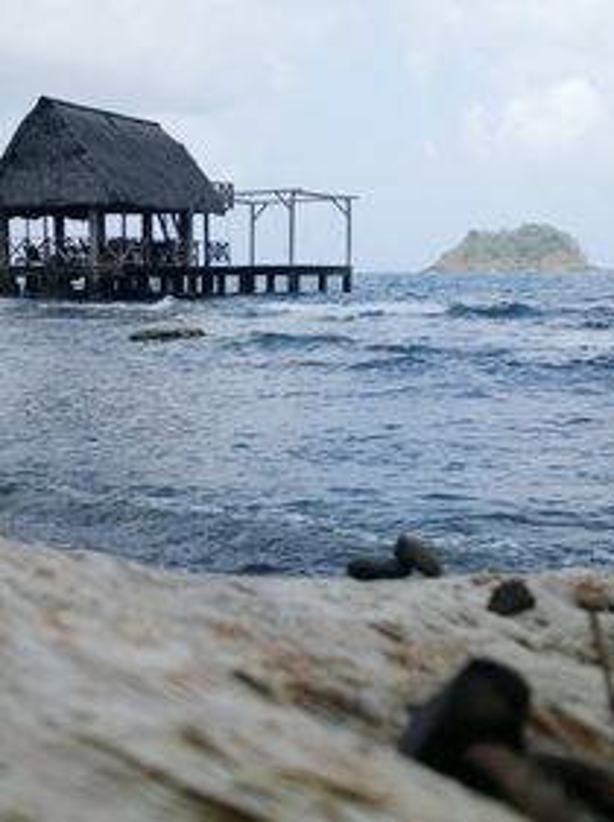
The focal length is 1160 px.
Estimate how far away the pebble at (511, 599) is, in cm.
460.2
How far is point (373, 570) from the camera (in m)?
5.801
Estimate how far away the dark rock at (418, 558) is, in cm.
601.2
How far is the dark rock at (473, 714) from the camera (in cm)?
246.9
